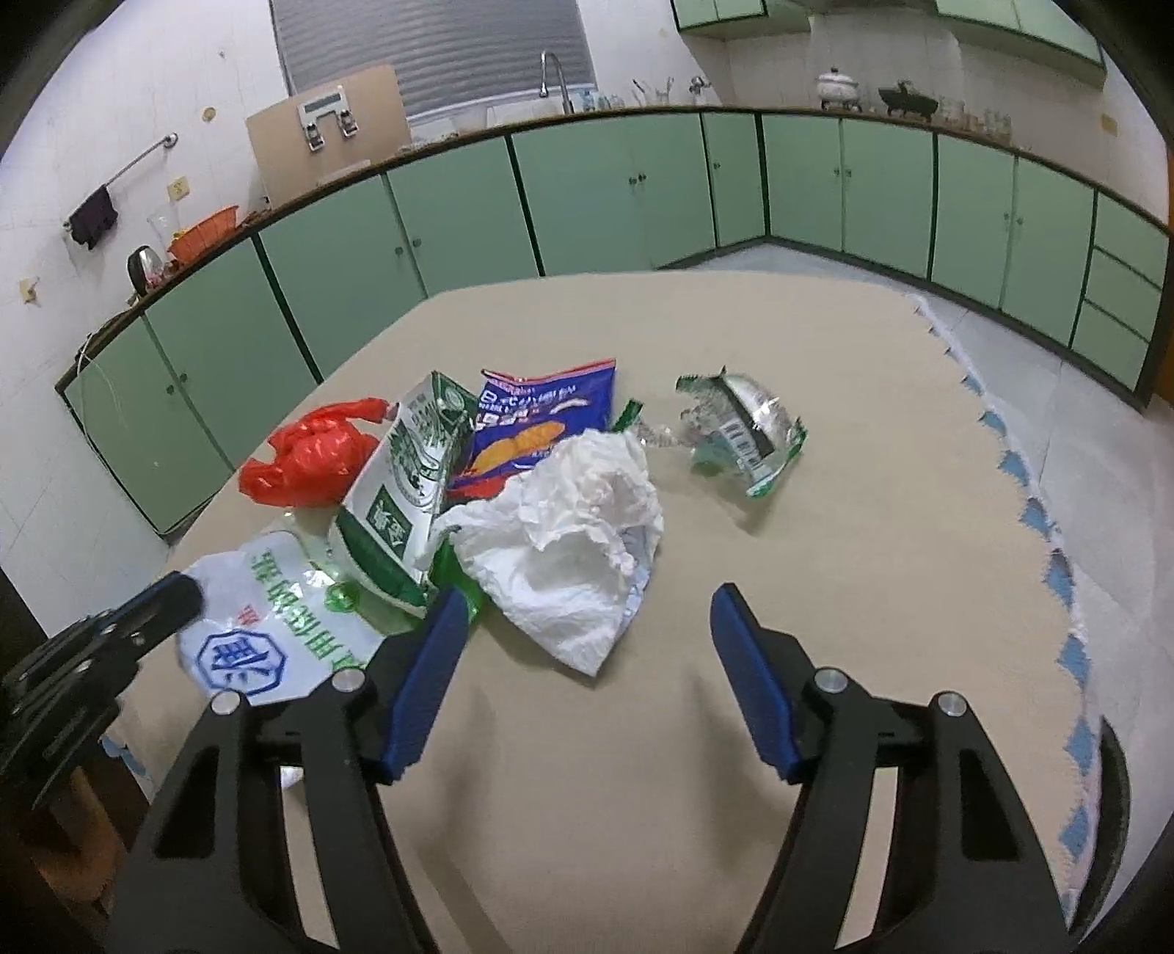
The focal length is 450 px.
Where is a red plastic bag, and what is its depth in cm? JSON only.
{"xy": [323, 452], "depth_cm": 19.3}
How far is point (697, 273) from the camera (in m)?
0.407
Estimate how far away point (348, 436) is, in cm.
20.3
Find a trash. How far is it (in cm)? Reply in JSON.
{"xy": [564, 544], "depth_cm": 14.5}
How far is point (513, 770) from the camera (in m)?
0.127
